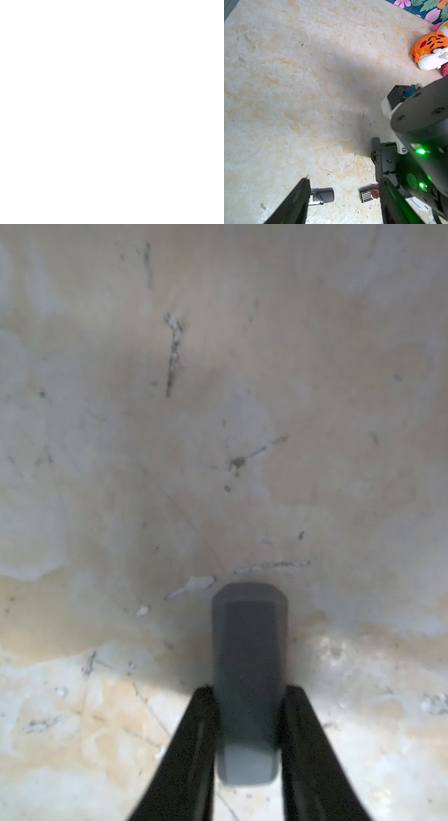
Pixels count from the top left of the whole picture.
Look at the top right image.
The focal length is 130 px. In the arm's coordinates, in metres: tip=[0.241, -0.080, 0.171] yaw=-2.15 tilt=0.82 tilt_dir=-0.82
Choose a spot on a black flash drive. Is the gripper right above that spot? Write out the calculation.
Black flash drive: at (323, 196)
Spot straight below the gripper: (327, 167)
Gap right in the picture ≈ -0.004 m
Gap up in the picture ≈ -0.045 m
Picture right, in the arm's axes = (cos(yaw), sin(yaw)) = (cos(-2.15), sin(-2.15)) = (-0.547, -0.837)
Picture up, in the arm's axes = (-sin(yaw), cos(yaw)) = (0.837, -0.547)
Move = gap right × picture right + gap up × picture up = -0.004 × (-0.547, -0.837) + (-0.045) × (0.837, -0.547) = (-0.035, 0.028) m
New position = tip + move = (0.241, -0.080) + (-0.035, 0.028) = (0.206, -0.052) m
Length of the move = √((-0.035)² + 0.028²) = 0.045 m
Lined up (within 0.02 m)? 0.045 ≥ 0.02, so no
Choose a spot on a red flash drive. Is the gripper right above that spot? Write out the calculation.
Red flash drive: at (369, 195)
Spot straight below the gripper: (327, 167)
Gap right in the picture ≈ 0.081 m
Gap up in the picture ≈ -0.047 m
Picture right, in the arm's axes = (cos(yaw), sin(yaw)) = (cos(-2.15), sin(-2.15)) = (-0.547, -0.837)
Picture up, in the arm's axes = (-sin(yaw), cos(yaw)) = (0.837, -0.547)
Move = gap right × picture right + gap up × picture up = 0.081 × (-0.547, -0.837) + (-0.047) × (0.837, -0.547) = (-0.084, -0.042) m
New position = tip + move = (0.241, -0.080) + (-0.084, -0.042) = (0.157, -0.122) m
Length of the move = √((-0.084)² + (-0.042)²) = 0.094 m
Lined up (within 0.02 m)? 0.094 ≥ 0.02, so no
